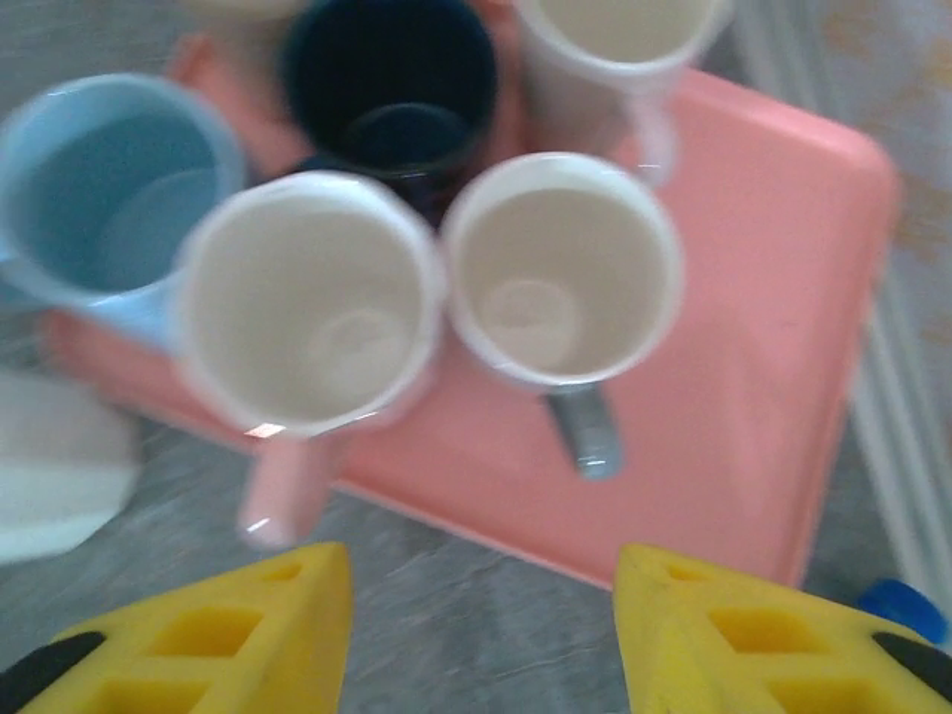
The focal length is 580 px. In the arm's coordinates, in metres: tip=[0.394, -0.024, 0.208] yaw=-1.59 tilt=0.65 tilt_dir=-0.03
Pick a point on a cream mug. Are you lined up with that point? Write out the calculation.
Cream mug: at (603, 60)
Spot straight below the gripper: (478, 504)
Offset right in the picture: about 0.045 m
Offset up in the picture: about 0.165 m
Picture right, in the arm's axes = (cos(yaw), sin(yaw)) = (cos(-1.59), sin(-1.59)) = (-0.019, -1.000)
Picture up, in the arm's axes = (-sin(yaw), cos(yaw)) = (1.000, -0.019)
Move = offset right * picture right + offset up * picture up = 0.045 * (-0.019, -1.000) + 0.165 * (1.000, -0.019) = (0.164, -0.048) m
Goal = tip + move = (0.394, -0.024) + (0.164, -0.048) = (0.558, -0.072) m
Distance to move = sqrt(0.164^2 + (-0.048)^2) = 0.171 m
Lined up (within 0.02 m)? 0.171 >= 0.02, so no
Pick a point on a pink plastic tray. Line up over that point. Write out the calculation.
Pink plastic tray: at (781, 197)
Spot straight below the gripper: (478, 504)
Offset right in the picture: about 0.164 m
Offset up in the picture: about 0.162 m
Picture right, in the arm's axes = (cos(yaw), sin(yaw)) = (cos(-1.59), sin(-1.59)) = (-0.019, -1.000)
Picture up, in the arm's axes = (-sin(yaw), cos(yaw)) = (1.000, -0.019)
Move = offset right * picture right + offset up * picture up = 0.164 * (-0.019, -1.000) + 0.162 * (1.000, -0.019) = (0.159, -0.167) m
Goal = tip + move = (0.394, -0.024) + (0.159, -0.167) = (0.553, -0.191) m
Distance to move = sqrt(0.159^2 + (-0.167)^2) = 0.231 m
Lined up to begin with (within 0.02 m)? 0.231 >= 0.02, so no
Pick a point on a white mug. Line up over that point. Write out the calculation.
White mug: at (313, 293)
Spot straight below the gripper: (478, 504)
Offset right in the picture: about -0.072 m
Offset up in the picture: about 0.091 m
Picture right, in the arm's axes = (cos(yaw), sin(yaw)) = (cos(-1.59), sin(-1.59)) = (-0.019, -1.000)
Picture up, in the arm's axes = (-sin(yaw), cos(yaw)) = (1.000, -0.019)
Move = offset right * picture right + offset up * picture up = -0.072 * (-0.019, -1.000) + 0.091 * (1.000, -0.019) = (0.092, 0.070) m
Goal = tip + move = (0.394, -0.024) + (0.092, 0.070) = (0.486, 0.046) m
Distance to move = sqrt(0.092^2 + 0.070^2) = 0.116 m
Lined up to begin with (within 0.02 m)? 0.116 >= 0.02, so no
